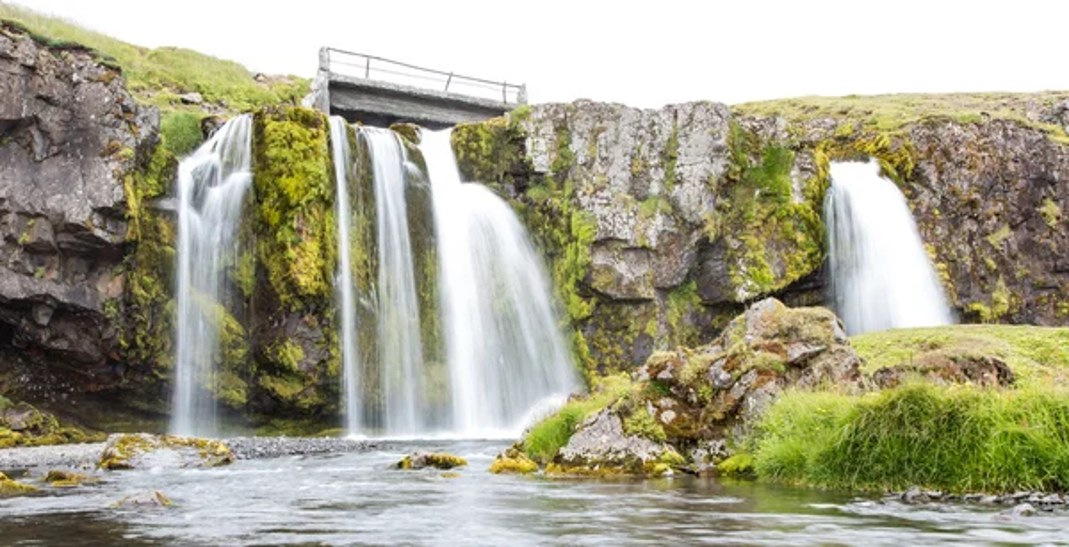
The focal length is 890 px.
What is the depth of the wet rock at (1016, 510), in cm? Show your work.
Edges: (1002, 511), (1036, 511)
Physical size ≈ 31.5 cm
Size in the image = 1036 - 1002 = 34 px
Depth = focal length × physical size / size in the image = 890 × 31.5 / 34 = 824.6 cm
